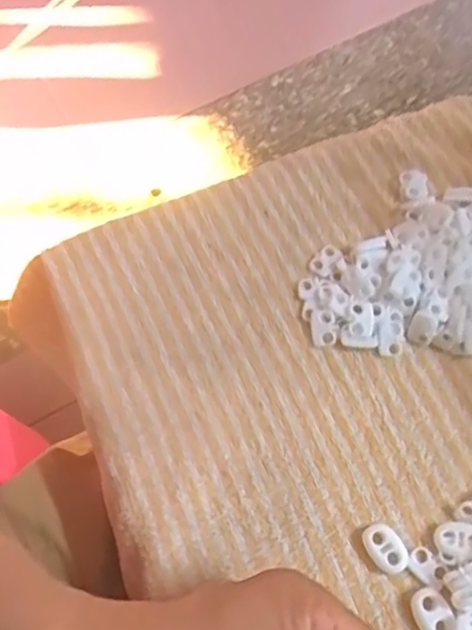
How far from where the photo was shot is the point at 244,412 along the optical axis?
1.001 feet

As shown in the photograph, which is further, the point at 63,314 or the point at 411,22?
the point at 411,22

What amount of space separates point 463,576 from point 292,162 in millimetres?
238

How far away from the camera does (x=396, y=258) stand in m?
0.319

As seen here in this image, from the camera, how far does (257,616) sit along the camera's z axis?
20.7 cm

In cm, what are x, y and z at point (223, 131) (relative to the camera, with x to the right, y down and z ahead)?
(-2.1, -30.6, 105.5)

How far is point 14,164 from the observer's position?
1123mm

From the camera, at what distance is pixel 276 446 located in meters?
0.296

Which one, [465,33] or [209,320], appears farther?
[465,33]

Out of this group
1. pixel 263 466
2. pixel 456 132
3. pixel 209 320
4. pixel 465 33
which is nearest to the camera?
pixel 263 466

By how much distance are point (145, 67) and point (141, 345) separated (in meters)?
0.875

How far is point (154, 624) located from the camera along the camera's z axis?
0.201m

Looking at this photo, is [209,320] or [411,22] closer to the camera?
[209,320]

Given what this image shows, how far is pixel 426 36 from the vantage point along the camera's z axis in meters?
1.103

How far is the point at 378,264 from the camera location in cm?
32.6

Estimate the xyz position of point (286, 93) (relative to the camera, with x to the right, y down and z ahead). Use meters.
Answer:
(0.084, -0.370, 1.060)

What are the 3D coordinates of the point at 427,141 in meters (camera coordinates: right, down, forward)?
(0.112, -0.102, 0.370)

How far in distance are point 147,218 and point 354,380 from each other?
0.143m

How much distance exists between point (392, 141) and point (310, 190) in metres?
0.055

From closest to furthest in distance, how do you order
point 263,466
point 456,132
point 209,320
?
1. point 263,466
2. point 209,320
3. point 456,132

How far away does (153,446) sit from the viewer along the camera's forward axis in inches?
11.77

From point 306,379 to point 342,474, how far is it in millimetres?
49

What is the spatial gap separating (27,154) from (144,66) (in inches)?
9.86
